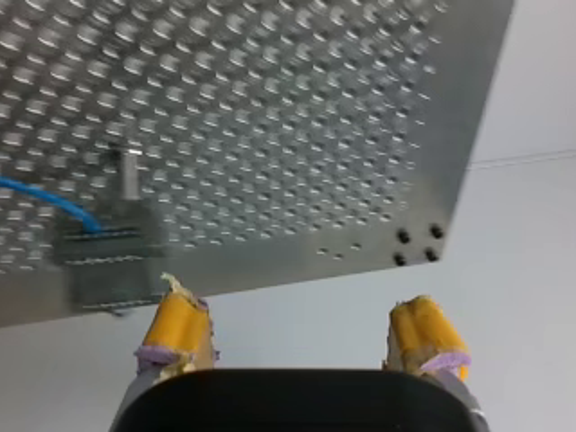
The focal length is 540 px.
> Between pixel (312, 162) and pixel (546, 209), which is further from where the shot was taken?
pixel (546, 209)
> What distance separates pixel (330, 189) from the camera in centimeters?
40.8
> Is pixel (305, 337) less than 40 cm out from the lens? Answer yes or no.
No.
